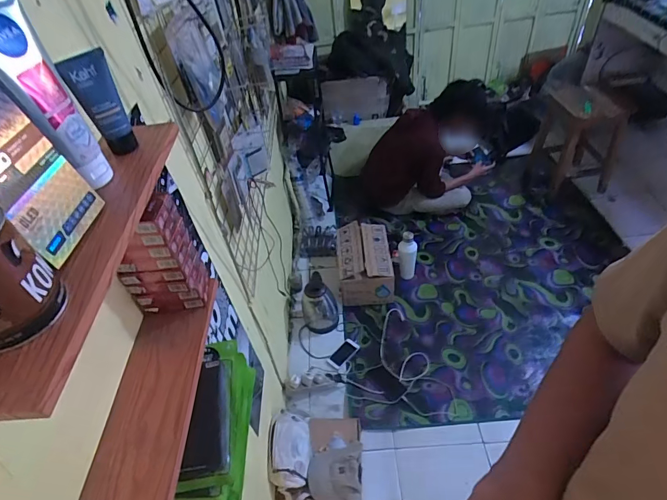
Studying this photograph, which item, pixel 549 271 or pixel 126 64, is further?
pixel 549 271

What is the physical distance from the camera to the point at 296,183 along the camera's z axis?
82.62 inches

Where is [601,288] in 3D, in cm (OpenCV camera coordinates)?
(25.2, 3.6, 38.2)

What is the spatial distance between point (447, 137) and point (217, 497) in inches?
91.43

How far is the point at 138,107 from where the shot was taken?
24.88 inches

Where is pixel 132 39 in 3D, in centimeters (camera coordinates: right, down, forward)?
(-31.5, -32.9, 63.3)

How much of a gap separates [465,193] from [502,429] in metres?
1.259

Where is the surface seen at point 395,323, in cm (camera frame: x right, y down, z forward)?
(26.4, 31.1, 169.8)

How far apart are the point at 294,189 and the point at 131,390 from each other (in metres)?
1.670

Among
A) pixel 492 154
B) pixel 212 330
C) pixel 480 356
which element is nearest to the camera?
pixel 212 330

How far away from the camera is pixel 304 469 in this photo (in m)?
1.206

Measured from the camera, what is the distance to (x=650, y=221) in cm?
193.9

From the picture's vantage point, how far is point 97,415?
1.483 feet

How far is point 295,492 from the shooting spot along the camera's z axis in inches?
46.23

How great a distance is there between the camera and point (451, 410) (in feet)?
4.641

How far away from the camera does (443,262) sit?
1970mm

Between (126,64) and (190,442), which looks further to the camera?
(126,64)

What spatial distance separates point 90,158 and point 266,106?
4.186 feet

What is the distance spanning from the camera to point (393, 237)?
2.071 meters

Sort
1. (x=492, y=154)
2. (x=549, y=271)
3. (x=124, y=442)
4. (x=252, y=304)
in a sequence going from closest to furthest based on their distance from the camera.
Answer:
1. (x=124, y=442)
2. (x=252, y=304)
3. (x=549, y=271)
4. (x=492, y=154)

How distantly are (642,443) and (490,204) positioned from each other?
2.162 m

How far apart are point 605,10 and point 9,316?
2.843 metres

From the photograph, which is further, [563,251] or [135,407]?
[563,251]
